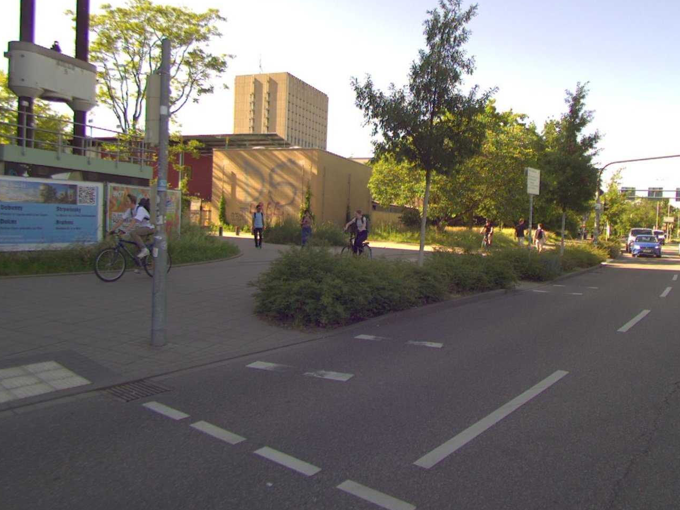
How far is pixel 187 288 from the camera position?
1008 cm

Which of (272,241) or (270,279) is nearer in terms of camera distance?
(270,279)

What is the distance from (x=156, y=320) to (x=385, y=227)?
27.9 meters

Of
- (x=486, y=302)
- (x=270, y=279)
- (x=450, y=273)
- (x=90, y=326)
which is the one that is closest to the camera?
(x=90, y=326)

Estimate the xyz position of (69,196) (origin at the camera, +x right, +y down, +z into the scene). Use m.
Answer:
(-6.98, -1.47, 13.89)

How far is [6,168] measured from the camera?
13.6 m

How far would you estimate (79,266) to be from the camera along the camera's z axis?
11.5 meters

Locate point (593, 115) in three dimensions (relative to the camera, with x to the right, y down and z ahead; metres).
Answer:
(10.02, -5.31, 20.20)

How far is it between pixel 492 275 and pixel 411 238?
20.8 metres

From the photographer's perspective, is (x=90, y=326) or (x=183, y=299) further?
(x=183, y=299)

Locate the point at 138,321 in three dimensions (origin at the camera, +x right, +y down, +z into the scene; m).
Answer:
(-2.75, 0.87, 7.39)

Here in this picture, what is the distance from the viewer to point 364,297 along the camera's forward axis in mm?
7821

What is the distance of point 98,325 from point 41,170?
30.6 feet

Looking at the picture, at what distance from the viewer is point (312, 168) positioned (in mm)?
35286

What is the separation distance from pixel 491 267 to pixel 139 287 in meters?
7.70

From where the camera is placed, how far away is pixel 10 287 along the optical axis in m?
9.20

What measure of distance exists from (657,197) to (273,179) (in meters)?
56.4

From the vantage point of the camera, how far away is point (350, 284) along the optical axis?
26.6 feet

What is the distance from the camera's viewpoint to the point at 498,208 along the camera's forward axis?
28.8 m

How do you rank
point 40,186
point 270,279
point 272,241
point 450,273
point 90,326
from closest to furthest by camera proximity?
point 90,326
point 270,279
point 450,273
point 40,186
point 272,241

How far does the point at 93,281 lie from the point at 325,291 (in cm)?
519

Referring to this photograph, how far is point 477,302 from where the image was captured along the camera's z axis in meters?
10.7

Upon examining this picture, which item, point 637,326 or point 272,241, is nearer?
point 637,326
